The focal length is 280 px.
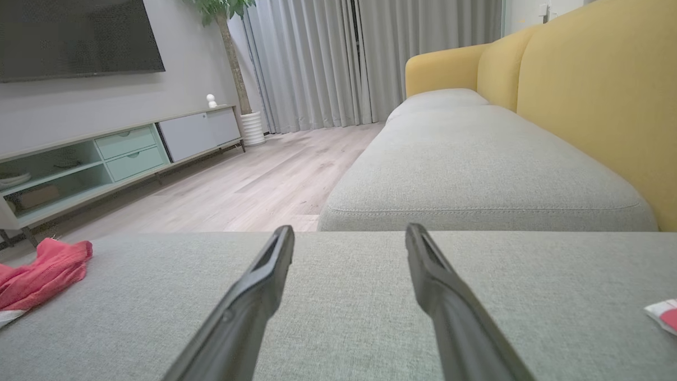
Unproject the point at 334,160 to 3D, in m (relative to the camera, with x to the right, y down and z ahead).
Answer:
(-0.033, -0.223, 2.126)

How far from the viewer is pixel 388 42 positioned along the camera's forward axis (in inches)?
125.33

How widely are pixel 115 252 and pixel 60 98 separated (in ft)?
7.11

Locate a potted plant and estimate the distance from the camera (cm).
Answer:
(222,4), 288.9 cm

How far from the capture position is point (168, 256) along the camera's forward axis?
0.36m

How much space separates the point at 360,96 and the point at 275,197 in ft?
7.60

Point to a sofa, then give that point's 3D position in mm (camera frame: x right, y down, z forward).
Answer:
(603, 99), at (571, -197, 574)

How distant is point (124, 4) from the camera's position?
2149mm

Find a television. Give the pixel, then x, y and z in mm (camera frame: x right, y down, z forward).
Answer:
(65,31), at (-1748, -1021, 1784)

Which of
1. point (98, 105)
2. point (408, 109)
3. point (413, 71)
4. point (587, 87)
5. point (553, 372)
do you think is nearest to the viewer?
point (553, 372)

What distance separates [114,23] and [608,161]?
9.596 feet

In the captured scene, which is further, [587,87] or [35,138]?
[35,138]

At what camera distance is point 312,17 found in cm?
332.5

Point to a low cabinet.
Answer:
[127,150]

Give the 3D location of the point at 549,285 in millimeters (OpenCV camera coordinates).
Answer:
(169, 76, 209)

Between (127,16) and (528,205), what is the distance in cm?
292.3

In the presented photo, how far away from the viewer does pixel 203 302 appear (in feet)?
0.82

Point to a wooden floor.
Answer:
[267, 178]

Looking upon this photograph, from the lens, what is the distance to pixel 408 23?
10.041 feet

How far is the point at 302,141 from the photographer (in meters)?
3.10

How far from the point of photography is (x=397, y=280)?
0.24 meters

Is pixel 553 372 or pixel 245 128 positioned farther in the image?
pixel 245 128
